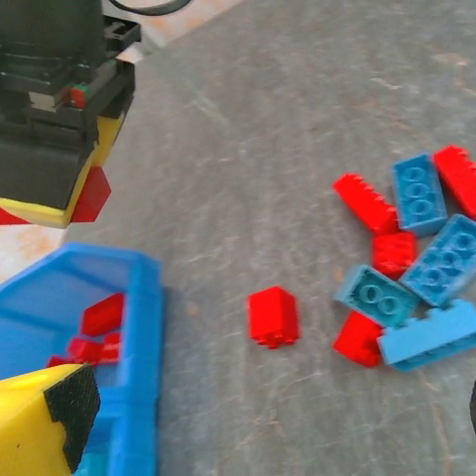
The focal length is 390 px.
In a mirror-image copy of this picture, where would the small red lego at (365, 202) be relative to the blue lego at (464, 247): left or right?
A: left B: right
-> B: right
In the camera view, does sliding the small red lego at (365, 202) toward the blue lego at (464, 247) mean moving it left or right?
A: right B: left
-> A: right
